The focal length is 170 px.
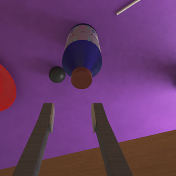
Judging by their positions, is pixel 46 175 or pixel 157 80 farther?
pixel 46 175

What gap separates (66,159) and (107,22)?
162.6 centimetres

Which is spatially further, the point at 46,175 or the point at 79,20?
the point at 46,175

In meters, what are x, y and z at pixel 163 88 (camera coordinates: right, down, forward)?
(0.201, 0.000, 0.483)

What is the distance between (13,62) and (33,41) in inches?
3.18

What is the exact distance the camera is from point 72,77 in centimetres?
24.3

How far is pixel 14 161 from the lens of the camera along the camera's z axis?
2.189 ft

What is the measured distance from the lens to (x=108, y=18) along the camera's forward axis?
1.241ft

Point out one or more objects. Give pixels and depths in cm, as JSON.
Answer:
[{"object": "bottle", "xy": [82, 55], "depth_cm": 26.4}, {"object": "ball", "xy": [57, 74], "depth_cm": 40.8}]

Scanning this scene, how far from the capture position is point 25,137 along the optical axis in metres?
0.59

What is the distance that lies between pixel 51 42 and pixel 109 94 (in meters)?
0.21

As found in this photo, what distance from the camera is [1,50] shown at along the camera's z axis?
41.2 cm

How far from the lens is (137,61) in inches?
17.19

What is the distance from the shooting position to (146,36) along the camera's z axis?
40.2cm

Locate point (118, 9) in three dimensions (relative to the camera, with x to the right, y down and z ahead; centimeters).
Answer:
(6.3, -16.5, 36.8)

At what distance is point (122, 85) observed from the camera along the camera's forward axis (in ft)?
1.56

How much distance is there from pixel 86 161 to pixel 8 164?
1.20 m

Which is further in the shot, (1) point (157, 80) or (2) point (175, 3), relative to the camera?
(1) point (157, 80)
